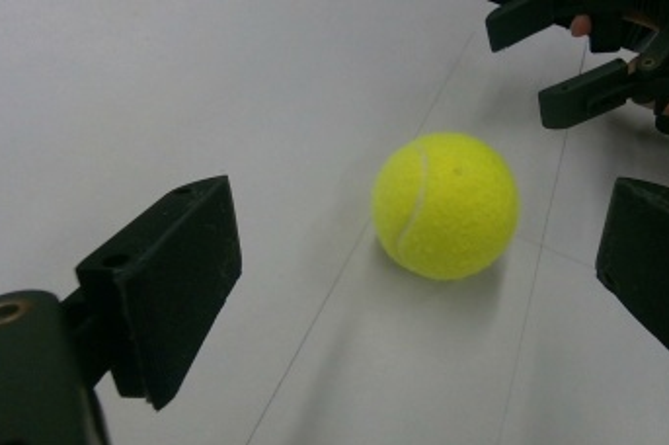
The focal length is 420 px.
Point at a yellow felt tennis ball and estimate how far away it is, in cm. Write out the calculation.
Position in the image: (445, 192)
Edge pixels: (445, 133), (445, 278)
Span in pixels = 278 − 133 = 145 px
True span ≈ 6.1 cm
Distance from the camera = focal length × true span / span in pixels = 420 × 6.1 / 145 = 17.7 cm
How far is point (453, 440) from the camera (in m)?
0.17
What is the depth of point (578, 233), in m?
0.25
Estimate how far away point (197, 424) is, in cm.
15.8
